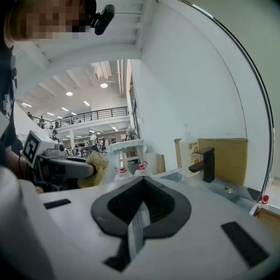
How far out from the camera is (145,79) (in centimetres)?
133.8

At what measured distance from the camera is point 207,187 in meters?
0.28

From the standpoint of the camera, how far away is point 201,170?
419 millimetres

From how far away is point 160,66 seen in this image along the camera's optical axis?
0.76m

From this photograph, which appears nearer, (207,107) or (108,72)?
(207,107)

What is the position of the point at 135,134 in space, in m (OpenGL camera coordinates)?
(-0.231, 0.289, -4.583)

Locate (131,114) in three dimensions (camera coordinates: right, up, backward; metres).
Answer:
(-0.569, 1.671, -5.289)

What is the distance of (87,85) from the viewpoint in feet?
14.92

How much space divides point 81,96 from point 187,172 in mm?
6922

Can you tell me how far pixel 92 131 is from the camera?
577.6 centimetres

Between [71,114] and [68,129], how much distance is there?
1401 mm

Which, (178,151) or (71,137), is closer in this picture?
(178,151)

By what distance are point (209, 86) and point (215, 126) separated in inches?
9.01

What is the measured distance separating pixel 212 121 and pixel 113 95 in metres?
6.45

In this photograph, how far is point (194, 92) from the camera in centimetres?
43.7

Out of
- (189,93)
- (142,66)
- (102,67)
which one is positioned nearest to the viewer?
(189,93)

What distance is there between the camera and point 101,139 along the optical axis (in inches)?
214.74
